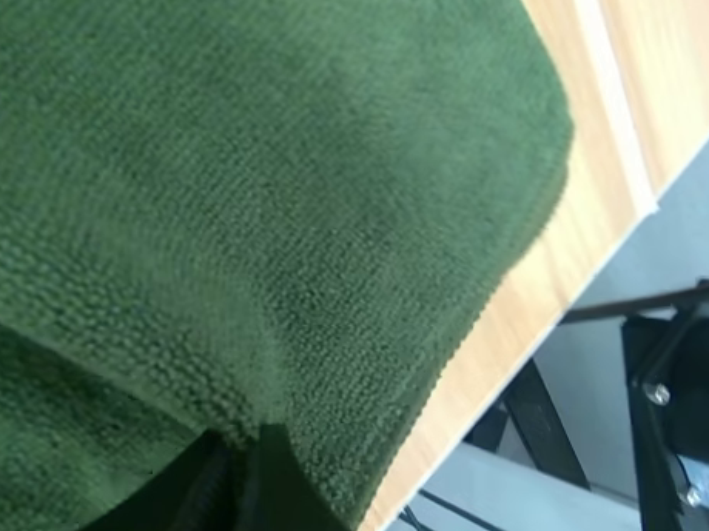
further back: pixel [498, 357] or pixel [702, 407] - pixel [702, 407]
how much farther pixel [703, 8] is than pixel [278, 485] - 7.4 inches
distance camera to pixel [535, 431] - 43.1 inches
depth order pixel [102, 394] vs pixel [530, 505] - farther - pixel [530, 505]
